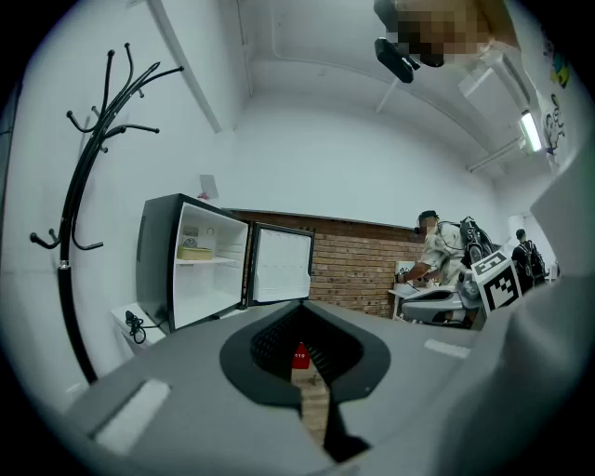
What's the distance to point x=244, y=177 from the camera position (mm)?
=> Depth: 1220 mm.
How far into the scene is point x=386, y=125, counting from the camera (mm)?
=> Maybe 1378 mm.
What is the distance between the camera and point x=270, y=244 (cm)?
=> 75.3 cm or so.
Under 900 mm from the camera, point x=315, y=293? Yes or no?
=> no
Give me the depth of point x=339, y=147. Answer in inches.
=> Approximately 51.2 in.
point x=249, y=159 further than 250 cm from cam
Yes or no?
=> no
